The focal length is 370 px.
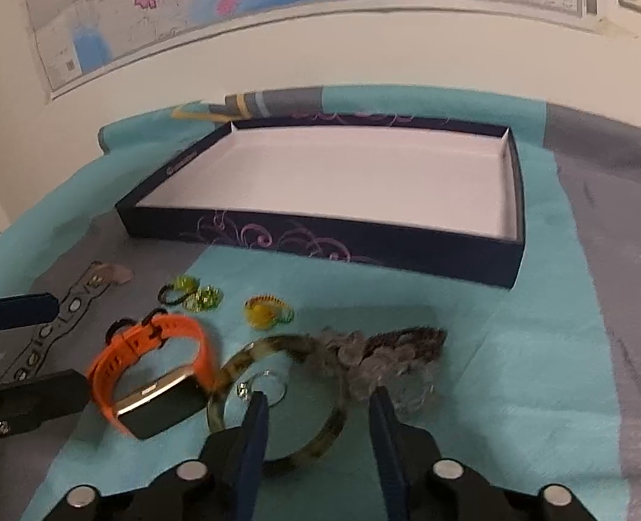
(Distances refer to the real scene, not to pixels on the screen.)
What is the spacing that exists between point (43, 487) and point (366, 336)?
18.6 centimetres

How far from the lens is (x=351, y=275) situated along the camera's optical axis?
0.210 metres

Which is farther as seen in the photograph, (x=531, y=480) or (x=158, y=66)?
(x=158, y=66)

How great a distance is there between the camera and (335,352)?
15.5 cm

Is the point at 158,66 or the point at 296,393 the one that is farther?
the point at 158,66

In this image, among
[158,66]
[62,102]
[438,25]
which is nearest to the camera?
[438,25]

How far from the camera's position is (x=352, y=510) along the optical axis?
11.0cm

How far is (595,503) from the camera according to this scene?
88 millimetres

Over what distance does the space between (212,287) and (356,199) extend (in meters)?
0.124

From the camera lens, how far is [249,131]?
0.401m

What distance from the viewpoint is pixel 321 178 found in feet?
1.010

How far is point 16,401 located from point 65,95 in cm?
76.3

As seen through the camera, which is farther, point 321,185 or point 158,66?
point 158,66

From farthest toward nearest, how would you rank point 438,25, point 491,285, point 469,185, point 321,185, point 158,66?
point 158,66, point 438,25, point 321,185, point 469,185, point 491,285

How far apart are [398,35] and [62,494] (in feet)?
1.588

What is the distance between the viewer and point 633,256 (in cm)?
18.8

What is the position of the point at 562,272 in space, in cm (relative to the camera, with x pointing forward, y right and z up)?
(18.9, 14.5, -0.2)

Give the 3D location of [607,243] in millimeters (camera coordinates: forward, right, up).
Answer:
(202, 198, 19)

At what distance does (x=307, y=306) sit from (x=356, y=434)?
0.079m

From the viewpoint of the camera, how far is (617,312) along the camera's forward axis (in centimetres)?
15.7

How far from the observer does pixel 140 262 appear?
25.8 cm

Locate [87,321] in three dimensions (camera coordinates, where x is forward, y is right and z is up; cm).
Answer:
(21.5, -15.9, -3.7)

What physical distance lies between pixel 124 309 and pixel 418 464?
0.687ft
